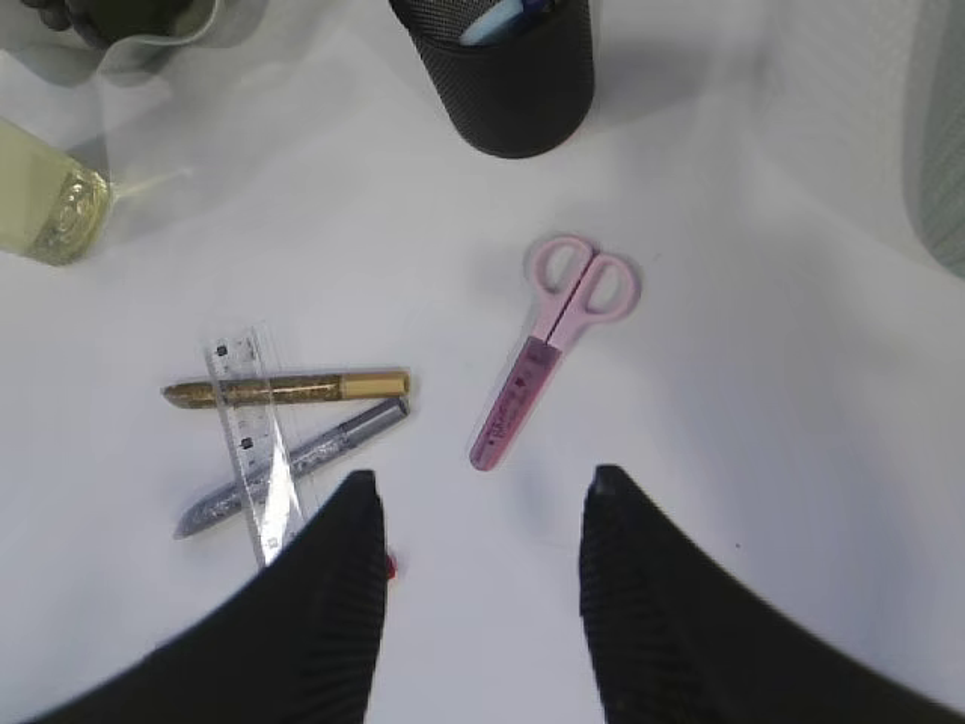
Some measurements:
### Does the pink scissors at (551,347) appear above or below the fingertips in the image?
above

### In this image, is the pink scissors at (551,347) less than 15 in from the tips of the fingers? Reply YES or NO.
YES

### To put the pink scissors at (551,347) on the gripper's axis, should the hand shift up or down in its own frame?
down

